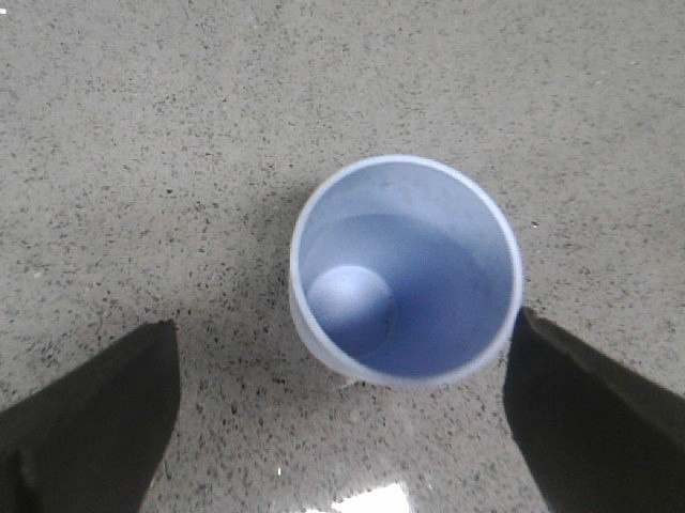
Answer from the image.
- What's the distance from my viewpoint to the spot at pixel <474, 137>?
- 318 millimetres
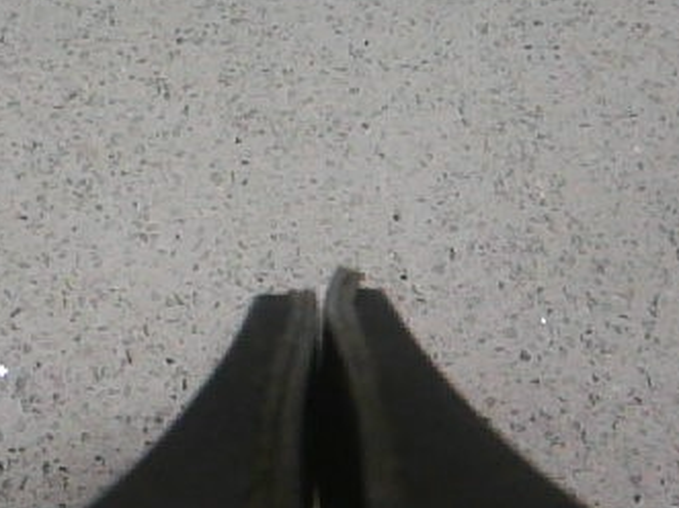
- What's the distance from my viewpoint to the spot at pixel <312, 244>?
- 303 millimetres
